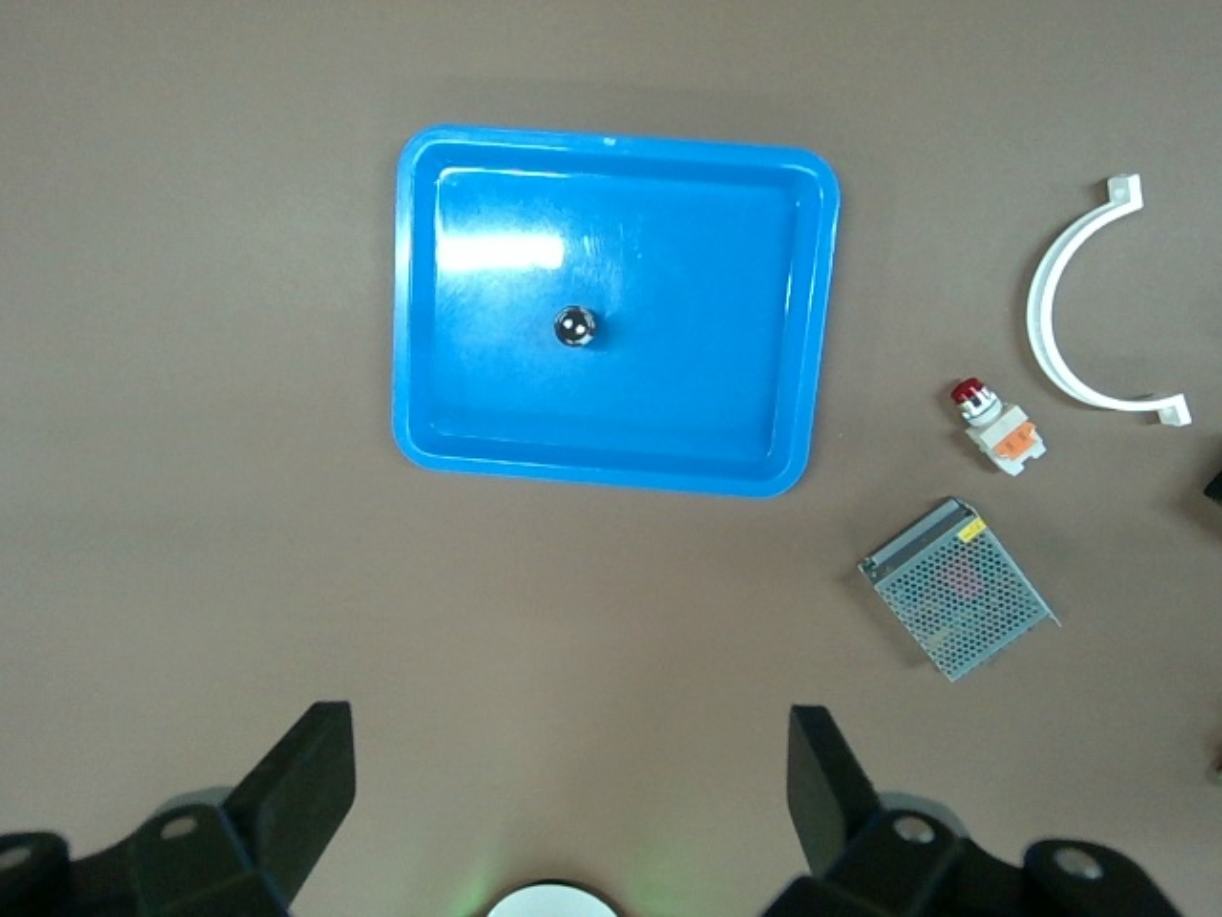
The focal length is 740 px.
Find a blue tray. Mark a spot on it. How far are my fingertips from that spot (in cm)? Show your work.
Where the fingertips would meet: pixel (570, 746), depth ≈ 16.4 cm
Blue tray: pixel (613, 297), depth ≈ 59.2 cm
Ahead = object depth - fingertip depth = 59.2 - 16.4 = 42.8 cm
Right of the fingertips ≈ 0.8 cm
Down from the fingertips ≈ -19.8 cm
Straight-line distance = √(ahead² + right² + down²) = √(42.8² + 0.8² + (-19.8)²) = 47.2 cm
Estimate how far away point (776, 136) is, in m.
0.564
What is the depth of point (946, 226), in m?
0.572
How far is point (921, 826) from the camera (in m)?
0.104
